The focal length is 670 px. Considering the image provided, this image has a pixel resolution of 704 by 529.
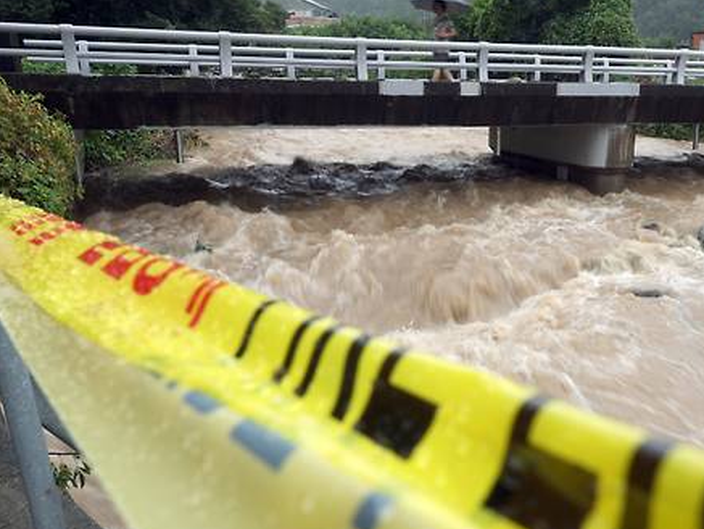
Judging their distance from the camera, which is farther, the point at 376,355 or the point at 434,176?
the point at 434,176

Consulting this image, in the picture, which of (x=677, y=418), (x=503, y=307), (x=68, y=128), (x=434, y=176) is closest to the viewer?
(x=677, y=418)

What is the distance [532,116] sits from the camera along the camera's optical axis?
41.5 feet

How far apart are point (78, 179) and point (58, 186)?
520cm

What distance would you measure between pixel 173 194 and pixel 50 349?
12082 millimetres

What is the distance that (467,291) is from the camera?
8399 mm

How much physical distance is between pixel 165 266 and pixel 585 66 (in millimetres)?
13129

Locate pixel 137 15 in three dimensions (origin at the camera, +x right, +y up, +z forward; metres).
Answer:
(-7.82, 9.13, 25.10)

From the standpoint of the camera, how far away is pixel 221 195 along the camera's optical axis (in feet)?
42.0

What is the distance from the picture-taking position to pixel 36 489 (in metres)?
1.87

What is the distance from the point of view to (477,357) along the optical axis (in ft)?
21.9

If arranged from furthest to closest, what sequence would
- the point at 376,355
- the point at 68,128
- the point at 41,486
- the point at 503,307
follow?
the point at 68,128 > the point at 503,307 > the point at 41,486 > the point at 376,355

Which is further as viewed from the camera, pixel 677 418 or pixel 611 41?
pixel 611 41

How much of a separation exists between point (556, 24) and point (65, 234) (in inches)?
1339

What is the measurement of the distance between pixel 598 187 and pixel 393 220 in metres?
4.87

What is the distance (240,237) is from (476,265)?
3.72 m

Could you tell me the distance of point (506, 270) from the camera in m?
9.03

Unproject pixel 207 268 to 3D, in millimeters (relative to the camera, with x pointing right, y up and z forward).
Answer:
(-1977, -54, 9363)

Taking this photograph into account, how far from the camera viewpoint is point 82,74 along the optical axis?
1035 cm

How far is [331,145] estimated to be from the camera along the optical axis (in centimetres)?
1985

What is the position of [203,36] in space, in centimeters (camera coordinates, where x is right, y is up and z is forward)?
(-228, 353, 1052)

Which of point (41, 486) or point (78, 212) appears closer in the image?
point (41, 486)

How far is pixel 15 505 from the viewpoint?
2.66 m
